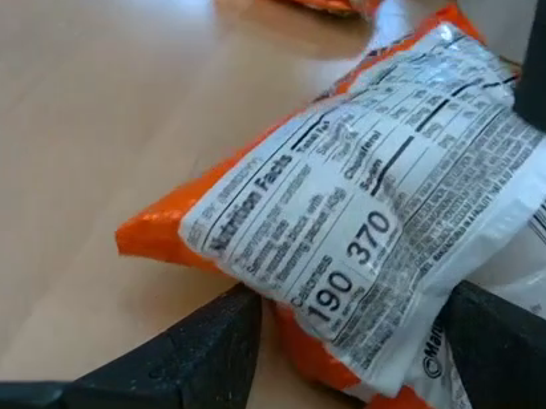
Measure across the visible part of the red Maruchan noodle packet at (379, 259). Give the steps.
Real size ≈ 9.5 cm
Opposite edges: (298, 369), (514, 78)
Size in the image = √((514 - 298)² + (369 - 78)²) = 362 px
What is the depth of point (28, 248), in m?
0.110
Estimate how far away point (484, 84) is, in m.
0.111
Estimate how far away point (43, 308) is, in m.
0.102
